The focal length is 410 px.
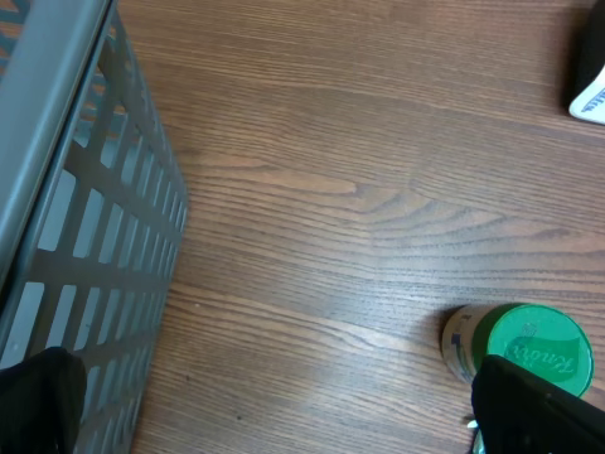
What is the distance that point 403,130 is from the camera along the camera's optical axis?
0.385 m

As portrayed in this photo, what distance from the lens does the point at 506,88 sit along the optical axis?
0.396m

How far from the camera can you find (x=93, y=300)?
165 mm

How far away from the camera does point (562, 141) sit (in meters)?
0.386

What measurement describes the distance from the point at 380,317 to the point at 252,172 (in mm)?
169

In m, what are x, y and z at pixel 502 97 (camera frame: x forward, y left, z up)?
(0.394, -0.185, 0.121)

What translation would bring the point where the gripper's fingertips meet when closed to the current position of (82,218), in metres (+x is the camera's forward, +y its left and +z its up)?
(0.047, 0.072, 0.037)

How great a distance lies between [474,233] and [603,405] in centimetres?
16.7

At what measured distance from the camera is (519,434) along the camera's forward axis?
8.2 cm

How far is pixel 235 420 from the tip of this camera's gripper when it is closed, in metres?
0.272

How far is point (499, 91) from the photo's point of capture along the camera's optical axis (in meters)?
0.395

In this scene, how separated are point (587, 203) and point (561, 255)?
54 mm

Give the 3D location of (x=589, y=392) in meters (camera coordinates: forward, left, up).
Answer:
(0.345, -0.231, -0.134)

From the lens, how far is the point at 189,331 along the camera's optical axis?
1.127 feet

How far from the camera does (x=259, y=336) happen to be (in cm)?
34.5

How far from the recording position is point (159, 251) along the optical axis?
0.266m

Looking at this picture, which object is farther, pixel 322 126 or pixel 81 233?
pixel 322 126

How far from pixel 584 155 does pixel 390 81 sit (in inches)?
7.33

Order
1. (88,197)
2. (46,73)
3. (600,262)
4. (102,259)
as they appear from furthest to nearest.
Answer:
(600,262) > (102,259) > (88,197) > (46,73)

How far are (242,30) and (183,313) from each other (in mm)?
278

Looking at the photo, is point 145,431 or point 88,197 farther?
point 145,431

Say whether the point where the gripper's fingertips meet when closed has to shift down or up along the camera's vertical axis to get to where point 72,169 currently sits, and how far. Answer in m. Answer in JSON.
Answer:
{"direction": "up", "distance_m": 0.052}

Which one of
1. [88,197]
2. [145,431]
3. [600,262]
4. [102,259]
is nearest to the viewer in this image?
[88,197]

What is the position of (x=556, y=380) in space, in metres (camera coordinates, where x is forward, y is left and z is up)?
(0.264, -0.158, -0.096)

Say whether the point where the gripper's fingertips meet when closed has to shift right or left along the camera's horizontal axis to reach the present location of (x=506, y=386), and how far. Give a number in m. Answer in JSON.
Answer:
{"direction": "right", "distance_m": 0.049}

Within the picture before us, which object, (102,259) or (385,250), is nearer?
(102,259)

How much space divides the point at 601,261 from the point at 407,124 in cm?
20.3
